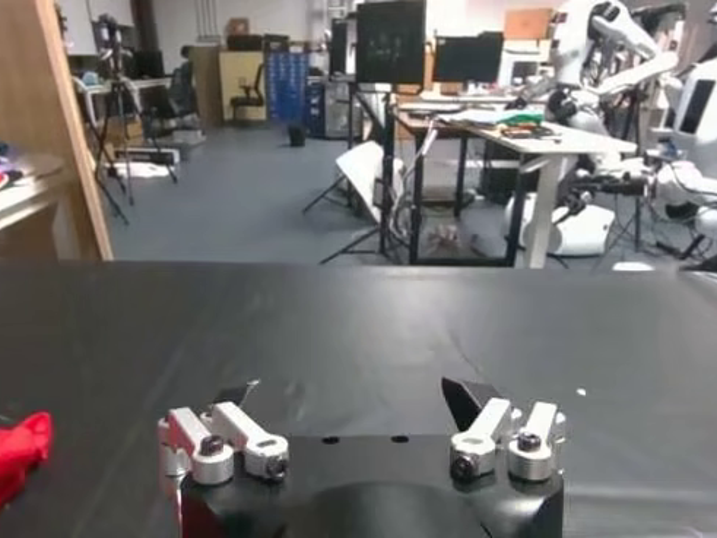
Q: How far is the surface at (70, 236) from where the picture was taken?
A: It's 4 ft away.
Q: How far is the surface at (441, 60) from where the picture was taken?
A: It's 12 ft away.
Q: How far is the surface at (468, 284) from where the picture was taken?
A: It's 2 ft away.
